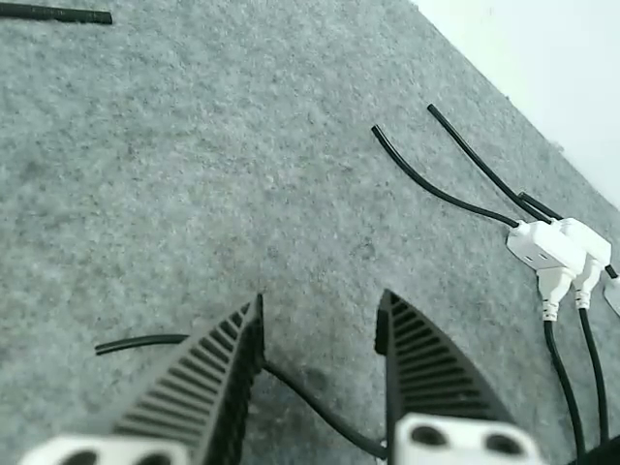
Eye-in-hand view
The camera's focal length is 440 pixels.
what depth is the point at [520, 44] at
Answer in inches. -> It's 15.7 in away.
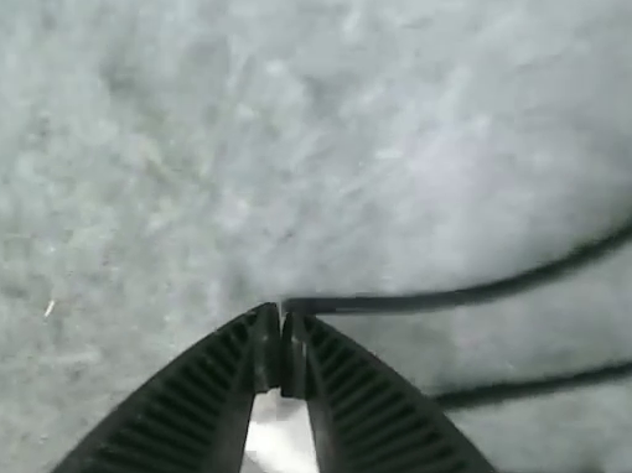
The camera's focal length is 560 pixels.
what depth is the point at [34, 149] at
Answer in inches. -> It's 4.5 in away.
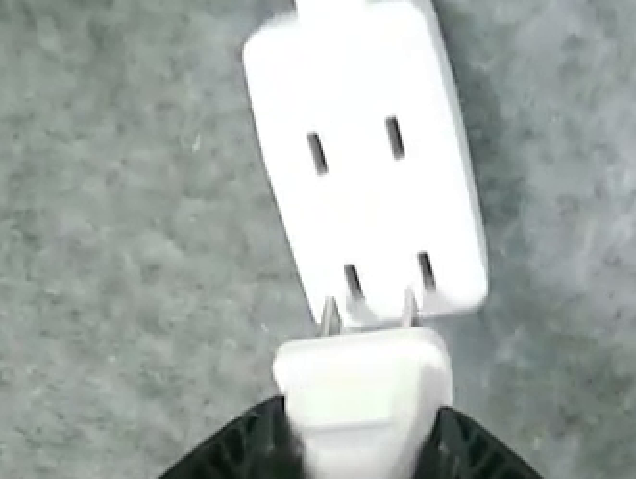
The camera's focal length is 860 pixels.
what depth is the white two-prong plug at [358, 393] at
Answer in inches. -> It's 4.5 in away.
